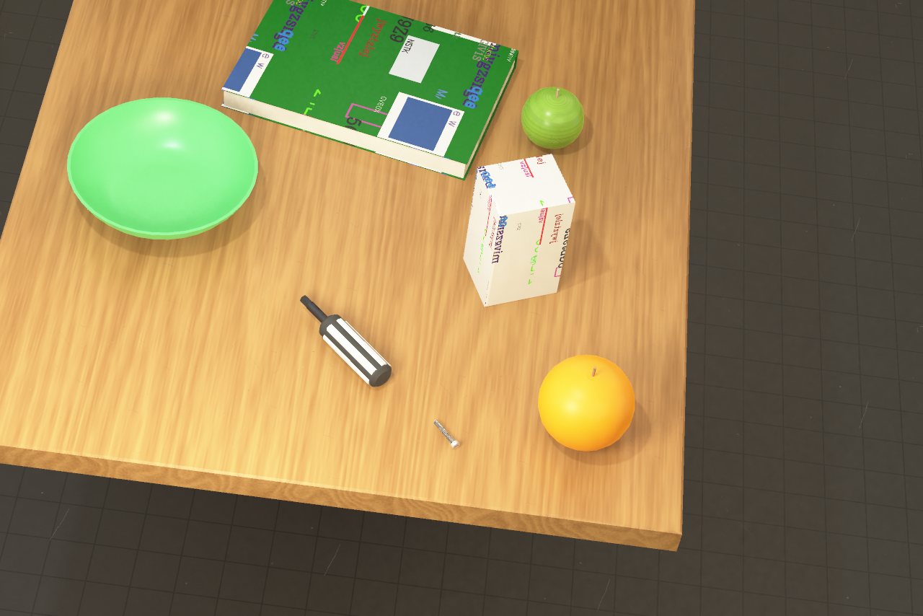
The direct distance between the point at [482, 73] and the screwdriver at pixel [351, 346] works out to 0.37 metres.
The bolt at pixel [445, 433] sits 1.83 metres from the camera.
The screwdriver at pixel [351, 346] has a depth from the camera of 1.86 metres.
